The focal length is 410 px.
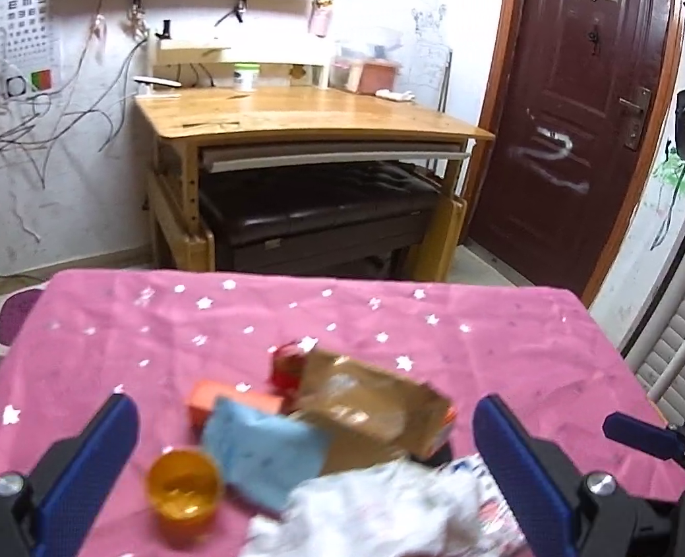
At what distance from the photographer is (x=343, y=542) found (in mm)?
147

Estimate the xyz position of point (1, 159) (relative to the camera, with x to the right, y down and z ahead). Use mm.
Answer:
(-1202, -443, 1024)

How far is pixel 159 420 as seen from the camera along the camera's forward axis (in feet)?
0.754

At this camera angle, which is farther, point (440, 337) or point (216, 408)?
point (440, 337)

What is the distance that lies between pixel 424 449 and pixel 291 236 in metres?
1.001

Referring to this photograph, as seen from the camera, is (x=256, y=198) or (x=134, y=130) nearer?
(x=256, y=198)

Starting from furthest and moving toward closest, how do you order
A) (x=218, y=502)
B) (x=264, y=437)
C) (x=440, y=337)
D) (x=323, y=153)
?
(x=323, y=153) → (x=440, y=337) → (x=264, y=437) → (x=218, y=502)

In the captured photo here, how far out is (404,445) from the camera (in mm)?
199

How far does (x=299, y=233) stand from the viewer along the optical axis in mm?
1176

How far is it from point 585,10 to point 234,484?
205.5 cm

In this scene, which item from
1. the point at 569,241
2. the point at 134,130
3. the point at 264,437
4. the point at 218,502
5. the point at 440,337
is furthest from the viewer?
the point at 569,241

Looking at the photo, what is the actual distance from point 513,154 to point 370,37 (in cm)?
89.3

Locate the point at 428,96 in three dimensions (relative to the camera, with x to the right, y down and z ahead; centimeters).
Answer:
(48.0, -97.6, 200.5)

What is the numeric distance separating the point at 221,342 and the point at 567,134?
1.840 metres

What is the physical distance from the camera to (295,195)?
48.64 inches

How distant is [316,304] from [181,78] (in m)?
1.322

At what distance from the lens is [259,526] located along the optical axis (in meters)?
0.162

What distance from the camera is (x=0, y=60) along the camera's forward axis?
0.844 metres

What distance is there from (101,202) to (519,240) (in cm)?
192.4

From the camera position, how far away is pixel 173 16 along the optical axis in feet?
3.731

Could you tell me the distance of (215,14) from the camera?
121.8 cm

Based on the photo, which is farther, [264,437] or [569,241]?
[569,241]

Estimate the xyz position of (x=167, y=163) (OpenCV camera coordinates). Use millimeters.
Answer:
(-616, -417, 1309)
